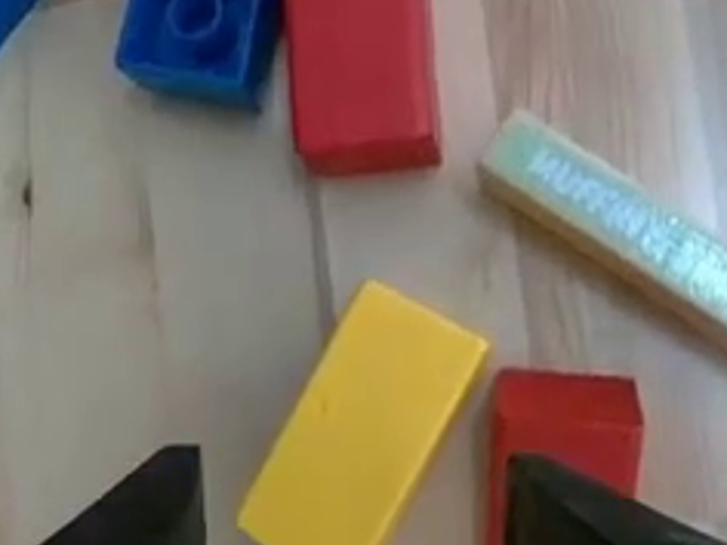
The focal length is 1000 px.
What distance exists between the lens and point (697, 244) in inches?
8.05

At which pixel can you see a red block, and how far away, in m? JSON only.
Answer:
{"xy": [568, 417], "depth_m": 0.211}

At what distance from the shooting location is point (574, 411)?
8.36 inches

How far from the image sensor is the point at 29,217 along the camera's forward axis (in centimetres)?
25.4

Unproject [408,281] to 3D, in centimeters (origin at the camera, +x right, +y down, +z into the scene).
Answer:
(1.0, 0.2, 23.7)

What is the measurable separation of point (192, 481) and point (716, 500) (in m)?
0.159

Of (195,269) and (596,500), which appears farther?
(195,269)

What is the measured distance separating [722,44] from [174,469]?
0.180 m

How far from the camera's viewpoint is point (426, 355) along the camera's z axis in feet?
0.671

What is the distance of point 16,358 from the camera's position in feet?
0.822

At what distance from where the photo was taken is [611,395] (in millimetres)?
219

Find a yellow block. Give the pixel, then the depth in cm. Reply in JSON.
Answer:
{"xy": [365, 435], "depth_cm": 20.5}

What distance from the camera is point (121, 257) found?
0.249 meters

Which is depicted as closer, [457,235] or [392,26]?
[392,26]

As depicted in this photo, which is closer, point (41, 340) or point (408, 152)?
point (408, 152)

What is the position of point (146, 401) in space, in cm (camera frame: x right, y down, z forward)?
(-5.4, 3.2, 24.4)

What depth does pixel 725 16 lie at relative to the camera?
0.233m

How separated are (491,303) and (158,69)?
9.3 cm
